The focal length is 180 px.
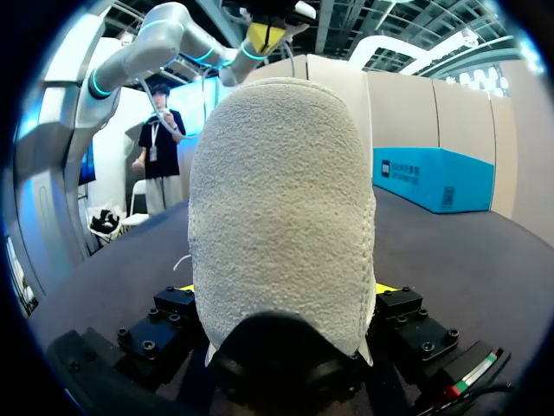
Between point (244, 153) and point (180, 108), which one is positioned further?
point (180, 108)

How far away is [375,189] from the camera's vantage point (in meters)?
0.542

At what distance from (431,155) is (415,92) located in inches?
71.76

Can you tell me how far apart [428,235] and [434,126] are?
1.957 metres

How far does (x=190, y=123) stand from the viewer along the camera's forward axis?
1.604 m

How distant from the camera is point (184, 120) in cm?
157.9

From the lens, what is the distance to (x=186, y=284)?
14.4cm

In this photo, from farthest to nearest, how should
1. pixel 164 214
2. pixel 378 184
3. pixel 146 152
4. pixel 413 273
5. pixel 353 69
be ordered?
pixel 353 69
pixel 146 152
pixel 378 184
pixel 164 214
pixel 413 273

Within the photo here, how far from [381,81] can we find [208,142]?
2188 mm

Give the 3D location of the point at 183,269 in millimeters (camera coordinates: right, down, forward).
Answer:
(-114, 60, 168)

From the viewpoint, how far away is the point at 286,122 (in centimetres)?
5.3

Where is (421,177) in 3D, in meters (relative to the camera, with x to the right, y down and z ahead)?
(0.313, -0.085, 0.341)

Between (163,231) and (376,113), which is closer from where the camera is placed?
(163,231)

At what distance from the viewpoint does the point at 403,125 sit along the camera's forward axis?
146.4 centimetres

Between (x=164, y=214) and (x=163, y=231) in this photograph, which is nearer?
(x=163, y=231)

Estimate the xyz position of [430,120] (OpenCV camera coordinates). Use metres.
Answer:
(1.490, -0.973, 1.297)

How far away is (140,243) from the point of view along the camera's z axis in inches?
8.56

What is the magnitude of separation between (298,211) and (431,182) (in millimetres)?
410

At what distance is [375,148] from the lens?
0.586 metres

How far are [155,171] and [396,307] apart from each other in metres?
1.599

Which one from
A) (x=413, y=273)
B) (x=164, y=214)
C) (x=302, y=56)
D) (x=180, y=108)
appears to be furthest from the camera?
(x=180, y=108)

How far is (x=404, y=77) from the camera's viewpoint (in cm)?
124.2

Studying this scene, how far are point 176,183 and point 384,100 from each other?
7.219 feet
